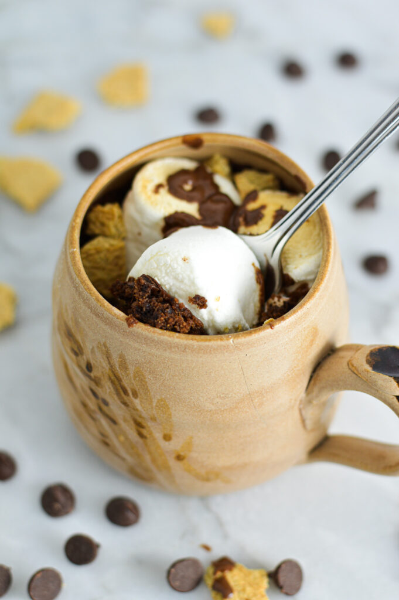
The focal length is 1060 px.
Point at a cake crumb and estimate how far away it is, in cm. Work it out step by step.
Location: (154, 305)
Endpoints: (115, 282), (203, 334)
Span in the image = sqrt((203 - 115)^2 + (334 - 282)^2) = 102 px
Actual span ≈ 2.7 cm
Distance = focal length * actual span / span in the image = 1060 * 2.7 / 102 = 28.1 cm
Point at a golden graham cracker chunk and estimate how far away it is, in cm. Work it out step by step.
Location: (47, 113)
Endpoints: (13, 125), (79, 104)
Span in the image = sqrt((79 - 13)^2 + (125 - 104)^2) = 69 px
Actual span ≈ 2.8 cm
Distance = focal length * actual span / span in the image = 1060 * 2.8 / 69 = 43.0 cm
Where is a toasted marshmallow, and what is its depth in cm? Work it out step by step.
Location: (207, 276)
Endpoints: (153, 244), (262, 309)
Span in the image = sqrt((262 - 153)^2 + (309 - 244)^2) = 127 px
Actual span ≈ 3.4 cm
Distance = focal length * actual span / span in the image = 1060 * 3.4 / 127 = 28.4 cm
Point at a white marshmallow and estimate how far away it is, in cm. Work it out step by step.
Location: (159, 203)
Endpoints: (126, 232), (198, 163)
Span in the image = sqrt((198 - 126)^2 + (232 - 163)^2) = 100 px
Actual span ≈ 2.9 cm
Distance = focal length * actual span / span in the image = 1060 * 2.9 / 100 = 30.7 cm
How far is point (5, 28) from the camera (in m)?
0.460
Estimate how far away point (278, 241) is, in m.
0.295
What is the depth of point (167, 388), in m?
0.274
